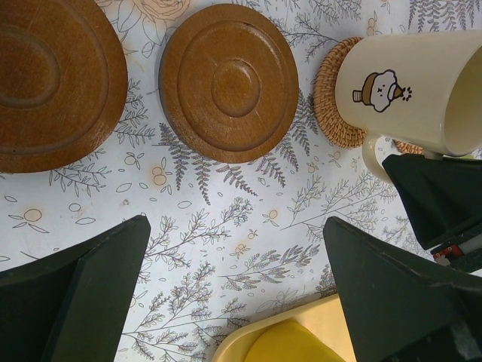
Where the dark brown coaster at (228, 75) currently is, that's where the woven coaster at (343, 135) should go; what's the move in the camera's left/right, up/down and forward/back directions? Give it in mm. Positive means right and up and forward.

(-105, 31, -67)

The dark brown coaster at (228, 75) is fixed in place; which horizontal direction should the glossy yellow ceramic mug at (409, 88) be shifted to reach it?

left

